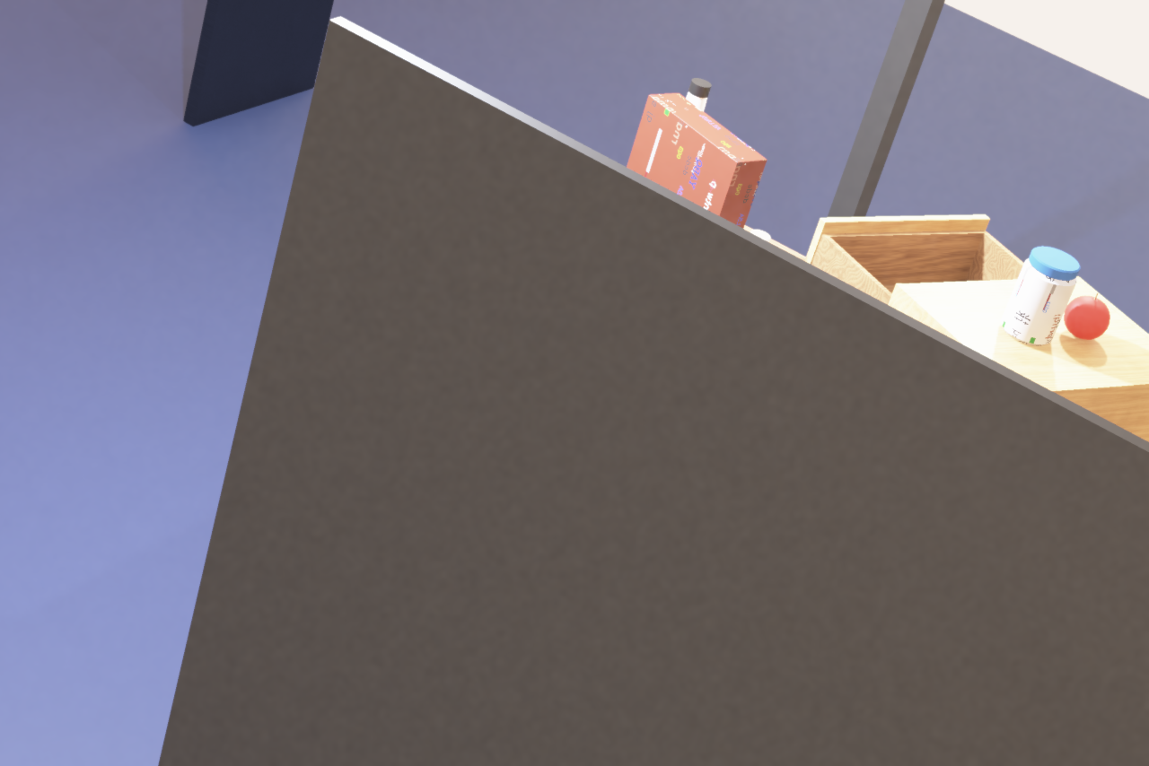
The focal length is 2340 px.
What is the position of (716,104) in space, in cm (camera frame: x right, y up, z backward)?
(38.9, 76.2, -639.1)

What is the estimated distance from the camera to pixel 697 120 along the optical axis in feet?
10.77

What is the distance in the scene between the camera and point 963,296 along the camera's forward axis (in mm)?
3132

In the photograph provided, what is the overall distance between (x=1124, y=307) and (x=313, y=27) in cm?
215.9

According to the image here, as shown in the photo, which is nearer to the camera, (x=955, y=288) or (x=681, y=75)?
(x=955, y=288)

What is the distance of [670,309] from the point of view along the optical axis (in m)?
2.51

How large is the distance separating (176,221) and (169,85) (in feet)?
2.22

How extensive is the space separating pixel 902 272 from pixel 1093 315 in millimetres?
369

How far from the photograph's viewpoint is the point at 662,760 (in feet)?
8.88

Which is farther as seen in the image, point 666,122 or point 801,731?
point 666,122

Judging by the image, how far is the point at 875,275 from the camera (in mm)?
3350

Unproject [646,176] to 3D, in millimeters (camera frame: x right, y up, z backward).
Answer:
(103, 296, -3342)

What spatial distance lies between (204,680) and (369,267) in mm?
687

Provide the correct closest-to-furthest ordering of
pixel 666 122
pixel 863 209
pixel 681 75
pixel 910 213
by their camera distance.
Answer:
pixel 666 122
pixel 863 209
pixel 910 213
pixel 681 75

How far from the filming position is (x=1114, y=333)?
10.368 ft

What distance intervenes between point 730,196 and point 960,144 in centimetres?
352.9

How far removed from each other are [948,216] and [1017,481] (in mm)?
1086

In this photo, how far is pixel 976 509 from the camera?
7.832ft

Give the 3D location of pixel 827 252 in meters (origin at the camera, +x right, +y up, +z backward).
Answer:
(0.351, 0.182, -3.251)

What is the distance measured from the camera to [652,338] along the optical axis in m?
2.54

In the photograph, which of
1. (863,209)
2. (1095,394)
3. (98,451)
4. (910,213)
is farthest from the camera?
(910,213)

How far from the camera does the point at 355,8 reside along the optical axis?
6.29 meters
